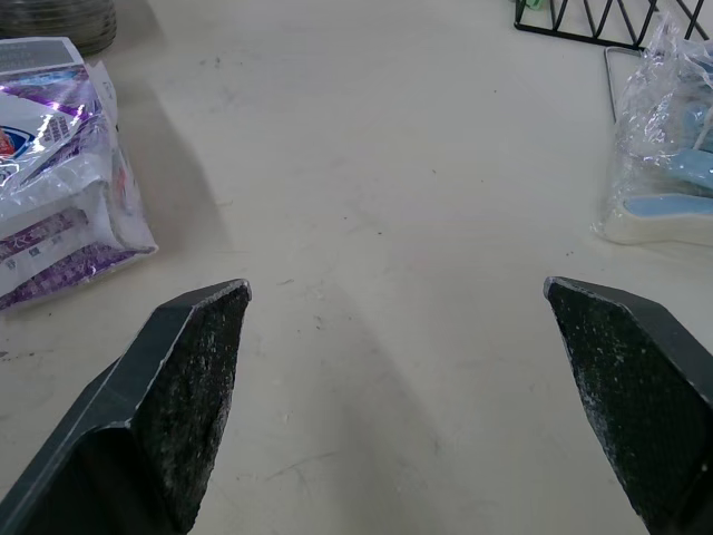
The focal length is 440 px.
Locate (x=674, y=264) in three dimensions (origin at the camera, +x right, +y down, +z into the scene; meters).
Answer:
(0.137, -0.002, 0.187)

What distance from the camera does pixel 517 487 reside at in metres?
0.12

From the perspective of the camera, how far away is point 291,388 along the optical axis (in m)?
0.13

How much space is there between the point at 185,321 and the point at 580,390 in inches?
3.04

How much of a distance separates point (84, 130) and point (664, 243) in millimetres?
244

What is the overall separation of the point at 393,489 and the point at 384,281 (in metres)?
0.07

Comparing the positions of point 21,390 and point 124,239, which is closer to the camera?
point 21,390

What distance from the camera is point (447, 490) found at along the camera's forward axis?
0.12 meters

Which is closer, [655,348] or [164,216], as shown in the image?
[655,348]

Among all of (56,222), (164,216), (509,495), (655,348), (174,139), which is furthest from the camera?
(174,139)

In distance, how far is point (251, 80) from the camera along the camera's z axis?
260mm

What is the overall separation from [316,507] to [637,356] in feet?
0.28

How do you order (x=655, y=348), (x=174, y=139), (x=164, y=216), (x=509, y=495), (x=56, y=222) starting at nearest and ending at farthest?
1. (x=655, y=348)
2. (x=509, y=495)
3. (x=56, y=222)
4. (x=164, y=216)
5. (x=174, y=139)

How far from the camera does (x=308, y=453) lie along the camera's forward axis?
0.401 feet

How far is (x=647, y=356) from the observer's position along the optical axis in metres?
0.07

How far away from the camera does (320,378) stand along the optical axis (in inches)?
5.40

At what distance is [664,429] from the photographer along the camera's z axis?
0.06m

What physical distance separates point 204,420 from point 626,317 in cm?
7.4

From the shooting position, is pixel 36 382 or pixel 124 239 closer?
pixel 36 382

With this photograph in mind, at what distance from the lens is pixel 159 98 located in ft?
0.78

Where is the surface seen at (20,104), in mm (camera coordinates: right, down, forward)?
(-124, -60, 159)

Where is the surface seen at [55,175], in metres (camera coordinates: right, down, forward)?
(-0.099, -0.030, 0.141)

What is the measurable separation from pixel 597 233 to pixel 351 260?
4.52 inches
